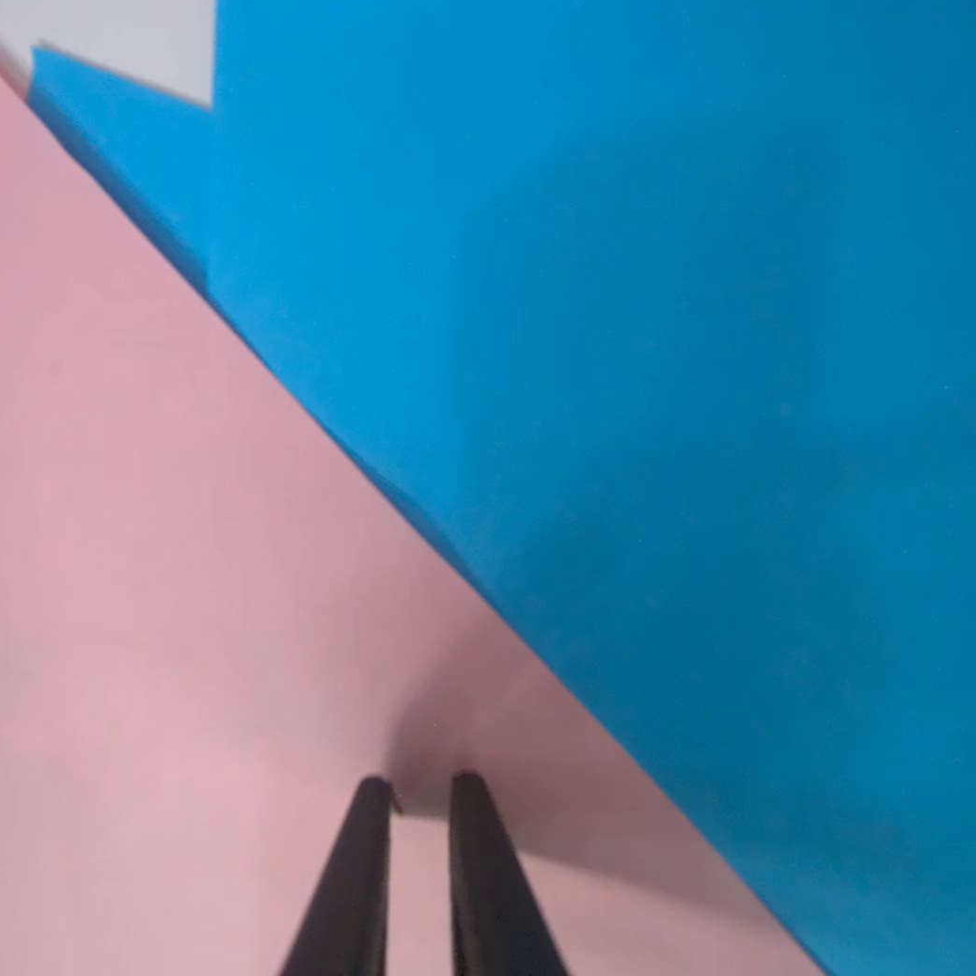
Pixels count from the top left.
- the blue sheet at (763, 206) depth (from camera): 8.1cm
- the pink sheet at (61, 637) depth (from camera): 12.5cm
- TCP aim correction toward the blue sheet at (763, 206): right: 4.3cm and up: 7.6cm
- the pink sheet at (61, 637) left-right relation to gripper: left
